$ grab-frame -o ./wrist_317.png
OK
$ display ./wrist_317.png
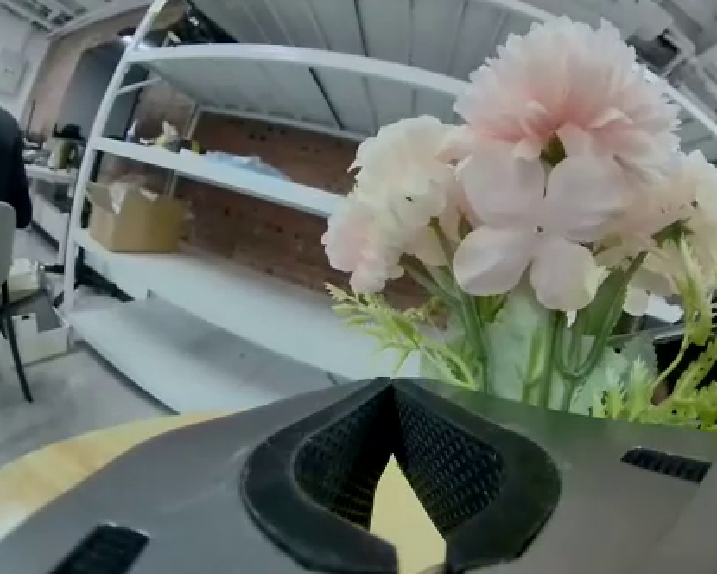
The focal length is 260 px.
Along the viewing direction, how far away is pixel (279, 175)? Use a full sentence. Measured from the camera, pixel (279, 175) is 0.85 m away.
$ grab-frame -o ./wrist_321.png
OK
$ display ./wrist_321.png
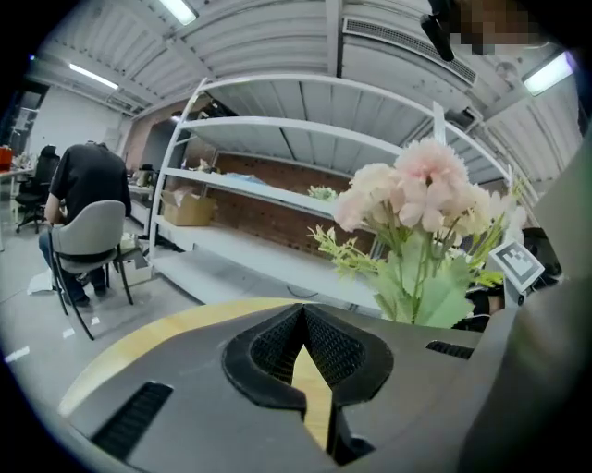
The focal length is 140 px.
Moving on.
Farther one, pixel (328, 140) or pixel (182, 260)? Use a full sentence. For pixel (328, 140) versus pixel (182, 260), the deeper object is pixel (182, 260).
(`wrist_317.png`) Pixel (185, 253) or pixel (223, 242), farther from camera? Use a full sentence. Between pixel (185, 253) and pixel (223, 242), the greater distance from the camera belongs to pixel (223, 242).
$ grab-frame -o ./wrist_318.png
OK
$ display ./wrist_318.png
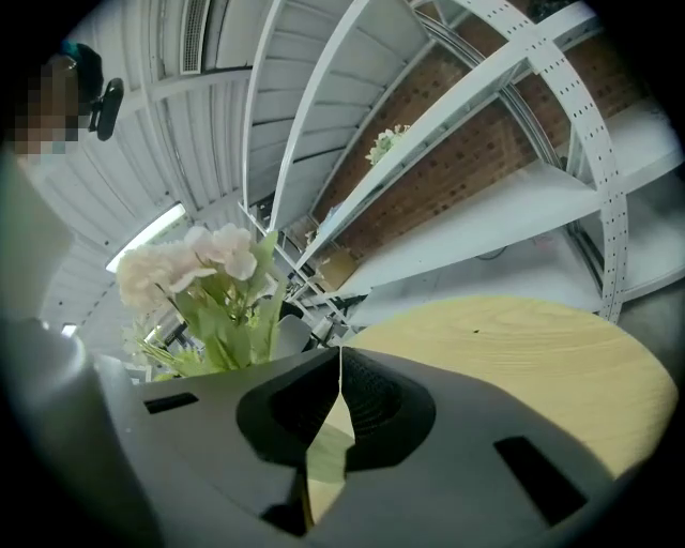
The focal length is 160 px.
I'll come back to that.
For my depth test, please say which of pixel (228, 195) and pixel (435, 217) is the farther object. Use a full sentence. Of the two, pixel (228, 195) and pixel (435, 217), the farther is pixel (228, 195).
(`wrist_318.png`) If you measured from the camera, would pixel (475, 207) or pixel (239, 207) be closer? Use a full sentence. Of pixel (475, 207) and pixel (239, 207), the shallower in depth is pixel (475, 207).
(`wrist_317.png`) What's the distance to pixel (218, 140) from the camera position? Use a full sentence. The distance between the lens and pixel (218, 140) is 1.35 m.
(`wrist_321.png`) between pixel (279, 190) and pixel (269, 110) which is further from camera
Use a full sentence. Between pixel (269, 110) and pixel (279, 190), the one that lies farther from the camera is pixel (269, 110).
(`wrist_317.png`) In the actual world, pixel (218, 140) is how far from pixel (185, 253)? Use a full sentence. The estimated distance from pixel (185, 253) to pixel (218, 140) is 0.71 m.
